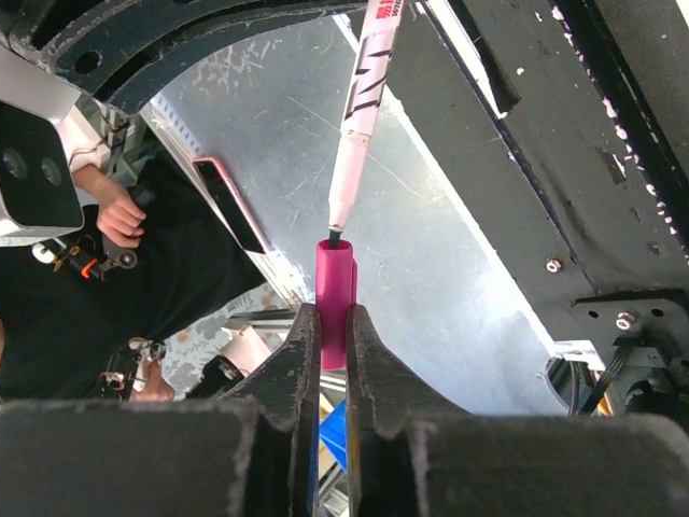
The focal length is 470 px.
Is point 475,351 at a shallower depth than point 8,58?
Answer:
No
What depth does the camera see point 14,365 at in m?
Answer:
About 0.788m
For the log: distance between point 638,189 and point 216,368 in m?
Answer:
About 0.860m
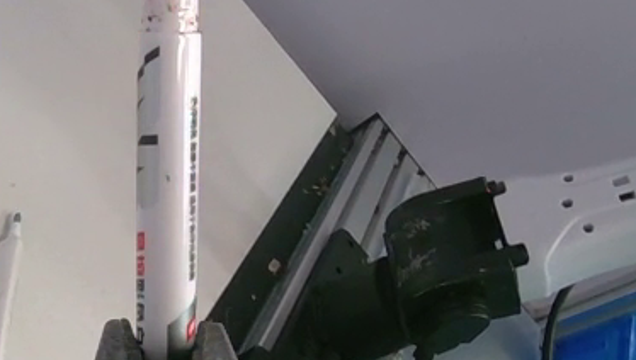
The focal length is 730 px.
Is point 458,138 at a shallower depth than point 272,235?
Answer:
No
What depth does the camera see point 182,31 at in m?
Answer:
About 0.110m
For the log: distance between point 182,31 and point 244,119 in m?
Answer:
About 0.499m
